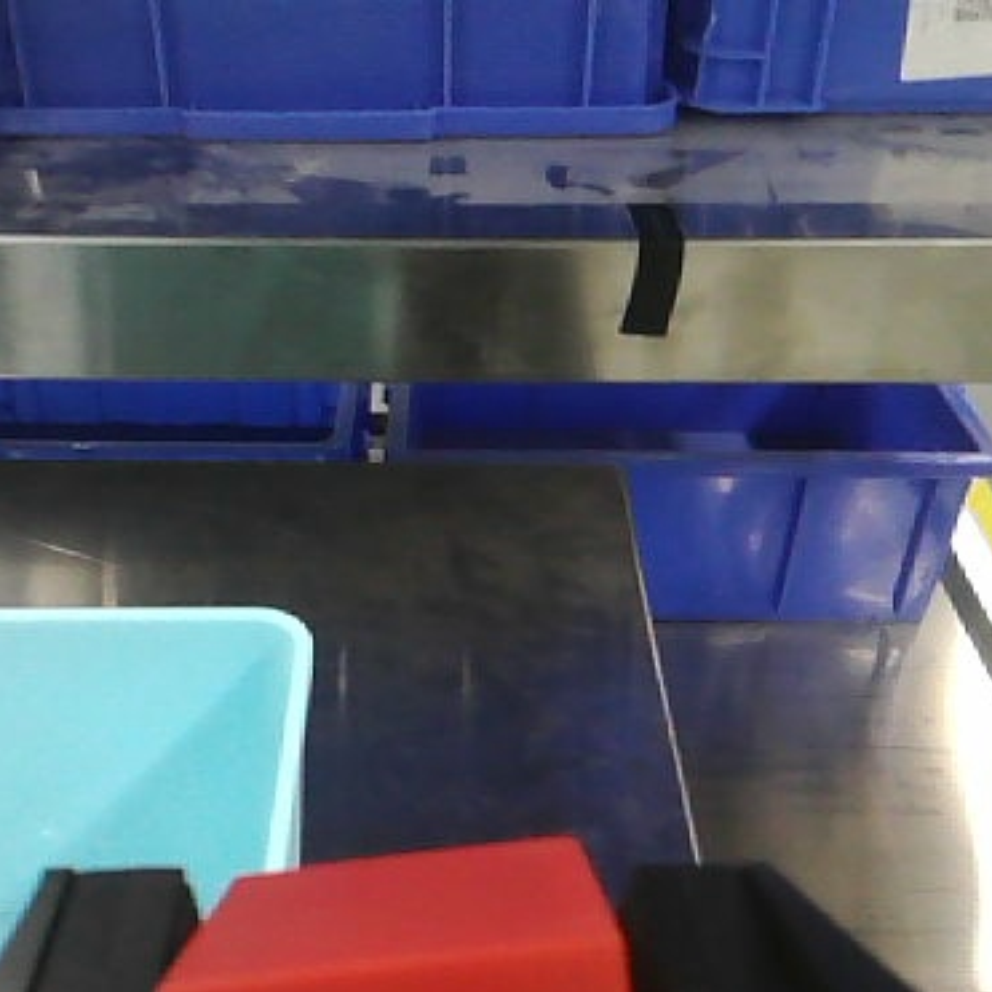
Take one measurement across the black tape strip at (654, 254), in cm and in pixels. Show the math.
Actual span: about 5.1 cm
Edge pixels: (649, 336), (658, 205)
Span in pixels = sqrt((658 - 649)^2 + (336 - 205)^2) = 131 px
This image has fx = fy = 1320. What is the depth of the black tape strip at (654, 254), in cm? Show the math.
Distance from the camera = focal length * actual span / span in pixels = 1320 * 5.1 / 131 = 51.4 cm
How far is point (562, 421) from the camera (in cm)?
130.4
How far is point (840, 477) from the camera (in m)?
1.051
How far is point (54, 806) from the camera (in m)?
0.353
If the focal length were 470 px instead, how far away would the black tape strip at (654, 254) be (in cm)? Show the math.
Distance from the camera = focal length * actual span / span in pixels = 470 * 5.1 / 131 = 18.3 cm
